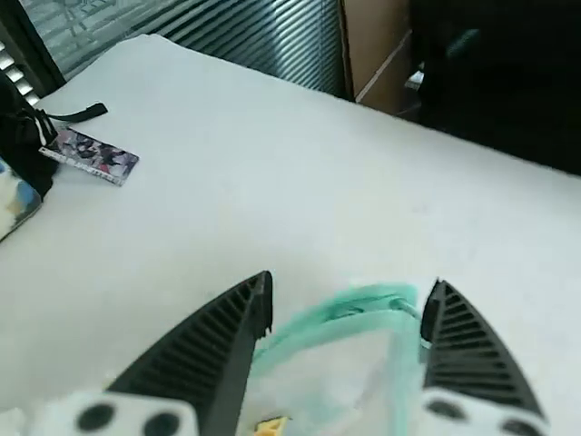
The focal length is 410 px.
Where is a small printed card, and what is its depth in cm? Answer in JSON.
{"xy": [73, 149], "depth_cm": 50.0}
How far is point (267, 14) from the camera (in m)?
1.01
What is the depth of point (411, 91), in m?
0.76
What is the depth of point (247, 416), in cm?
33.0
